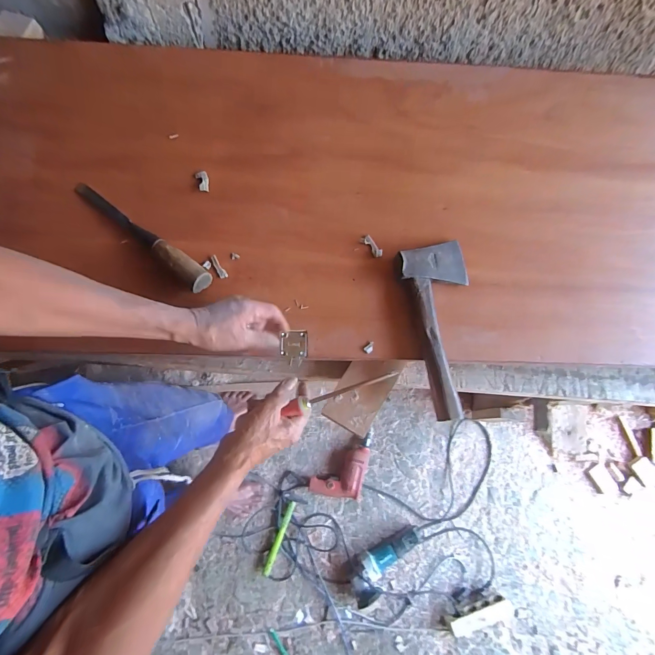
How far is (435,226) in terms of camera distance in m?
0.61

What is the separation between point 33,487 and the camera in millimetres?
274

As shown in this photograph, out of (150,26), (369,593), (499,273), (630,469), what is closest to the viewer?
(499,273)

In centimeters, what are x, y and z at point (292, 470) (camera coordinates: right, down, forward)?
(-11.6, 47.9, 118.1)

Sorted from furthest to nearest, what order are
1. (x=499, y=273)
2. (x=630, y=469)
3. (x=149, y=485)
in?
1. (x=630, y=469)
2. (x=499, y=273)
3. (x=149, y=485)

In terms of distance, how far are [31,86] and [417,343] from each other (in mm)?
811

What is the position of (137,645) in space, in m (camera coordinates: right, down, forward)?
(-0.152, 0.253, 0.281)

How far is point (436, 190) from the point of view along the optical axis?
0.63m

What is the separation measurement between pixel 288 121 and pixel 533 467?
1304mm

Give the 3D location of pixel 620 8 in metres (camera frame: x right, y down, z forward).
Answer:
(0.576, -0.627, 0.694)

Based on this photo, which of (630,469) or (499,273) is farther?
(630,469)

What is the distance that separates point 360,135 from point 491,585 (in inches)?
52.02

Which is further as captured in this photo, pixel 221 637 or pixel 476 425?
pixel 476 425

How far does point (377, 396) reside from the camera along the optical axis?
56.1 cm

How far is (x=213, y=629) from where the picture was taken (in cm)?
103.3

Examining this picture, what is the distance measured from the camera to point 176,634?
3.358ft

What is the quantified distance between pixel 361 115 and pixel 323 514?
111.5cm

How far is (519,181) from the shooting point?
0.64m

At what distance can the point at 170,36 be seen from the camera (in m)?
0.73

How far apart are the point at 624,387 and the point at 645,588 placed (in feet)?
3.34

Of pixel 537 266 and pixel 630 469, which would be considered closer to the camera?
pixel 537 266

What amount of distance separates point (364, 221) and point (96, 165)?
0.47 meters

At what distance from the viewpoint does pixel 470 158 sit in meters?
0.65
